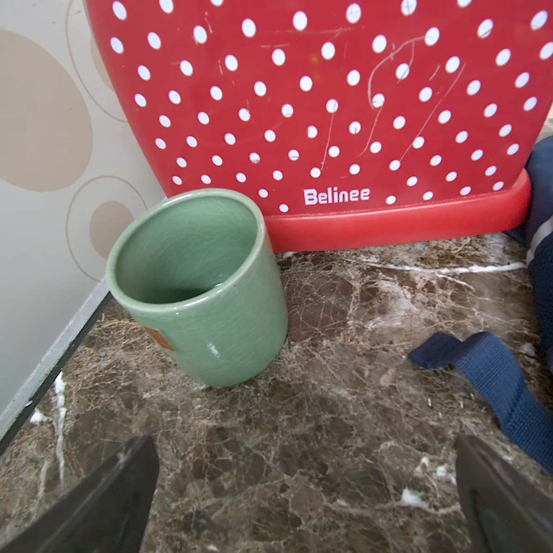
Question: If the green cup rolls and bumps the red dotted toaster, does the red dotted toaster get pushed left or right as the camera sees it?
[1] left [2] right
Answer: 2

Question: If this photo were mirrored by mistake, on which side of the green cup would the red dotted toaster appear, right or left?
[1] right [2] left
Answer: 2

